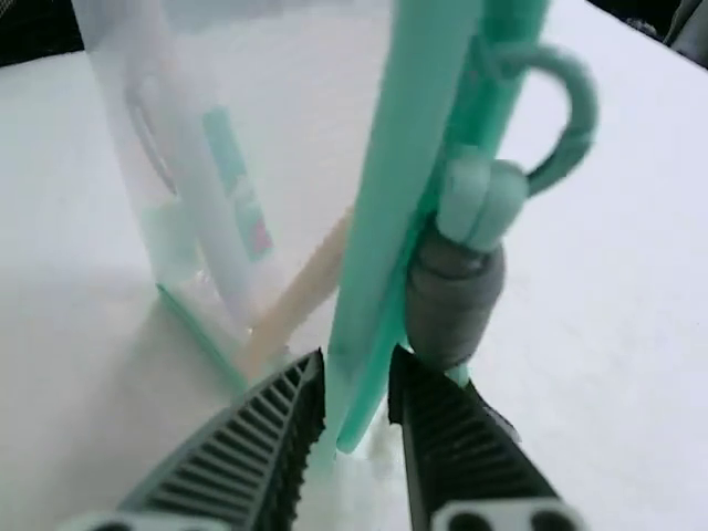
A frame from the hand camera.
- I need to know if the grey slider @ (x=453, y=300) is closer than 70 mm to the camera. Return a boolean.
- false
- I need to know if point (x=612, y=456) is closer than 100 mm to the camera. Return a boolean.
- false
- I need to know if point (x=297, y=256) is closer than 100 mm to the camera. Return a boolean.
- false
- I need to know if point (x=288, y=419) is closer than 200 mm to the camera. Return a boolean.
- true
- I need to know if point (x=45, y=413) is closer than 100 mm to the camera. Return a boolean.
- false
